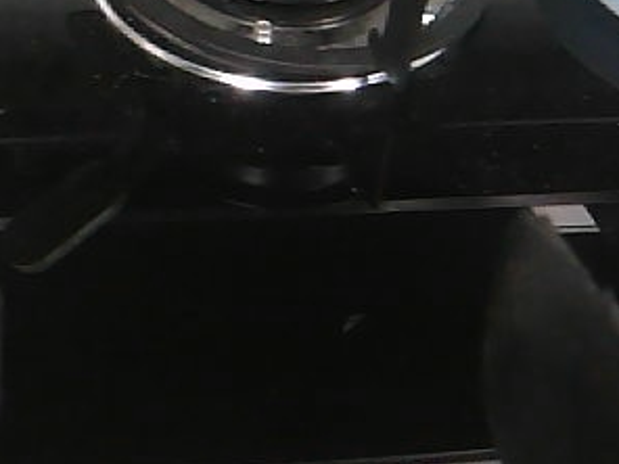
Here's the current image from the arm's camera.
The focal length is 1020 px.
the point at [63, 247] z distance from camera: 13.7in
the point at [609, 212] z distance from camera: 15.1in
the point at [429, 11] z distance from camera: 17.1in
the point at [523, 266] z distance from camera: 4.5in
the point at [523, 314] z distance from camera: 4.4in
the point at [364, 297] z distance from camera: 13.7in
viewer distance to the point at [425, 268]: 14.1in
